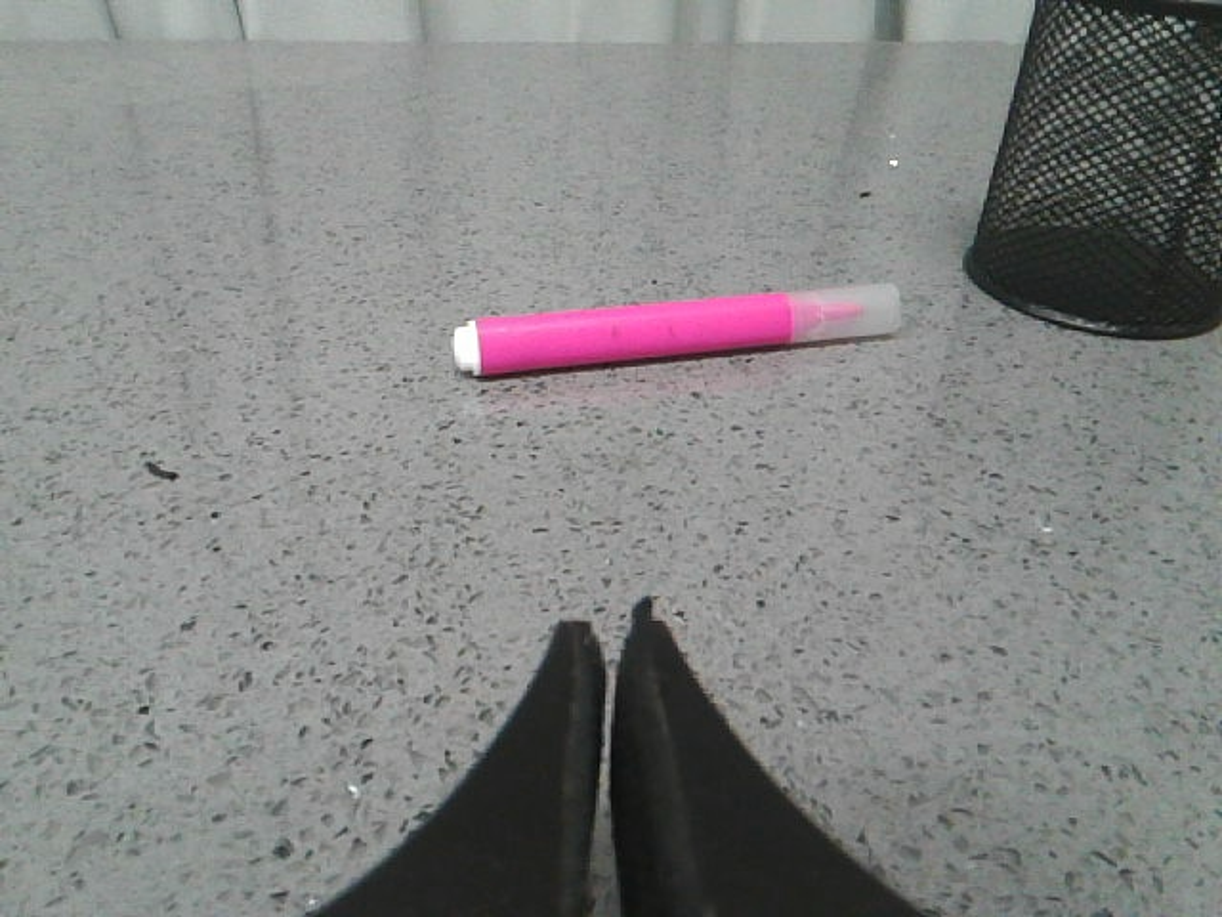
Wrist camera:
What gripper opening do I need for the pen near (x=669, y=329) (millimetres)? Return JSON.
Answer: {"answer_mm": 16}
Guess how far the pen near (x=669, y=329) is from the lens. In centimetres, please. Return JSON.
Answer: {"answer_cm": 26.5}
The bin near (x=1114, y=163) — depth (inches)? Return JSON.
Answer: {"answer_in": 10.3}
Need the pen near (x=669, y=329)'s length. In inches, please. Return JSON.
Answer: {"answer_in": 5.3}
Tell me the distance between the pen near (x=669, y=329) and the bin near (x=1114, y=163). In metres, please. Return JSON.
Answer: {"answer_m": 0.130}
